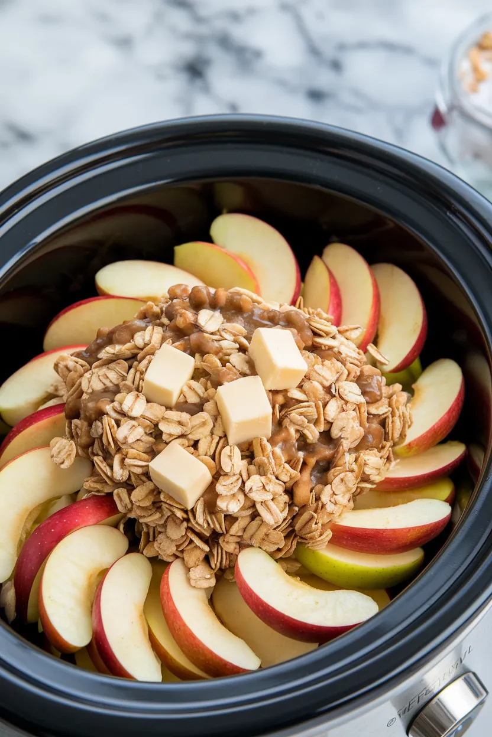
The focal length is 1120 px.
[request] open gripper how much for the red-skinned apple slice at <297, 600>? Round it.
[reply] Roughly 3 centimeters
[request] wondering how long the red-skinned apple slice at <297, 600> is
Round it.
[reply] Roughly 7 centimeters
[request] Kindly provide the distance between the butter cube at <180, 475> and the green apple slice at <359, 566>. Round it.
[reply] Roughly 11 centimeters
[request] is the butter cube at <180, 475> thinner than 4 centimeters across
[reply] Yes
